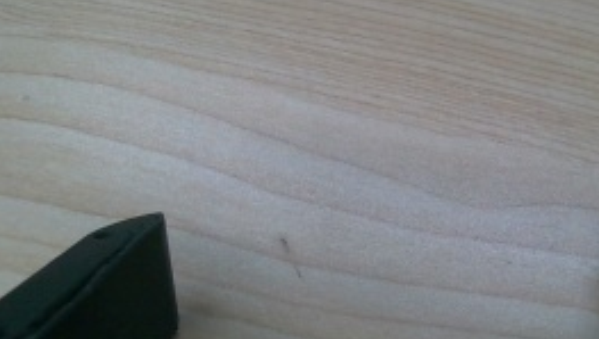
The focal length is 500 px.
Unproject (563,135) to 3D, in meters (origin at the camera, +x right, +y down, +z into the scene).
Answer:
(0.062, -0.008, 0.110)

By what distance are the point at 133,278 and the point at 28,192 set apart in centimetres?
5.7

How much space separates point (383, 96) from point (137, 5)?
0.236 ft

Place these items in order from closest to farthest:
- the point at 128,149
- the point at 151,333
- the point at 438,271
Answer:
the point at 151,333 → the point at 438,271 → the point at 128,149

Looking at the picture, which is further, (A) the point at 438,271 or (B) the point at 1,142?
(B) the point at 1,142

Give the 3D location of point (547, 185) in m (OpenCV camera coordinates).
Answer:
(0.057, 0.003, 0.106)

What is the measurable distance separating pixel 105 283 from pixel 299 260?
1.76 inches

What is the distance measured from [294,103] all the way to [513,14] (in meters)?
0.064

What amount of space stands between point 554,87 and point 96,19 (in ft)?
0.393

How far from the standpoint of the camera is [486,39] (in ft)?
0.408

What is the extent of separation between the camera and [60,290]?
65 mm

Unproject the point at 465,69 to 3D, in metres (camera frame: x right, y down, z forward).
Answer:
(0.042, -0.025, 0.121)

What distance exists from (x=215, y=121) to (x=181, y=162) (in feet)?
0.042

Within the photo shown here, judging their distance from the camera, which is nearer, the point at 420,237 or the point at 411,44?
the point at 420,237

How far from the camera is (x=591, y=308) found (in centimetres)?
9.3

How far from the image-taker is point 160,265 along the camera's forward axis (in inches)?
3.25

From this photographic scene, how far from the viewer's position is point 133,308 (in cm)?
7.5

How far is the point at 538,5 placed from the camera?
0.128m

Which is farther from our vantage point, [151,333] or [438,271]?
[438,271]

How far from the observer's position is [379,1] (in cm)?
13.5

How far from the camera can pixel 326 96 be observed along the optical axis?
0.400 ft

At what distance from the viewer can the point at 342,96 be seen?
121 millimetres

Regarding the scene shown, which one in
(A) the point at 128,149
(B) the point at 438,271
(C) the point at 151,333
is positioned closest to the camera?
(C) the point at 151,333
